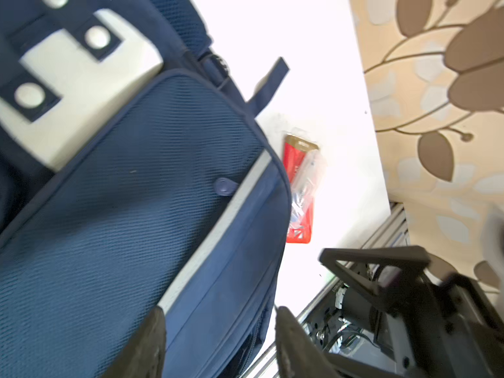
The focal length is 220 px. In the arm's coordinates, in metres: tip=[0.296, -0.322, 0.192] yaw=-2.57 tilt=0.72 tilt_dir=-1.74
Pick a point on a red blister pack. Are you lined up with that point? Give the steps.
Red blister pack: at (299, 189)
Going straight down, the gripper lands at: (166, 273)
Error right in the picture ≈ 0.243 m
Error up in the picture ≈ 0.069 m
Picture right, in the arm's axes = (cos(yaw), sin(yaw)) = (cos(-2.57), sin(-2.57)) = (-0.841, -0.541)
Picture up, in the arm's axes = (-sin(yaw), cos(yaw)) = (0.541, -0.841)
Move = error right * picture right + error up * picture up = 0.243 * (-0.841, -0.541) + 0.069 * (0.541, -0.841) = (-0.167, -0.189) m
Target = tip + move = (0.296, -0.322) + (-0.167, -0.189) = (0.129, -0.511) m
Distance to move = sqrt((-0.167)^2 + (-0.189)^2) = 0.252 m
Lined up (within 0.02 m)? 0.252 >= 0.02, so no
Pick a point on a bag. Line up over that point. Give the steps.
Bag: at (112, 219)
Going straight down, the gripper lands at: (166, 273)
Error right in the picture ≈ -0.036 m
Error up in the picture ≈ 0.037 m
Picture right, in the arm's axes = (cos(yaw), sin(yaw)) = (cos(-2.57), sin(-2.57)) = (-0.841, -0.541)
Picture up, in the arm's axes = (-sin(yaw), cos(yaw)) = (0.541, -0.841)
Move = error right * picture right + error up * picture up = -0.036 * (-0.841, -0.541) + 0.037 * (0.541, -0.841) = (0.050, -0.012) m
Target = tip + move = (0.296, -0.322) + (0.050, -0.012) = (0.346, -0.334) m
Distance to move = sqrt(0.050^2 + (-0.012)^2) = 0.051 m
Lined up already (within 0.02 m)? 0.051 >= 0.02, so no
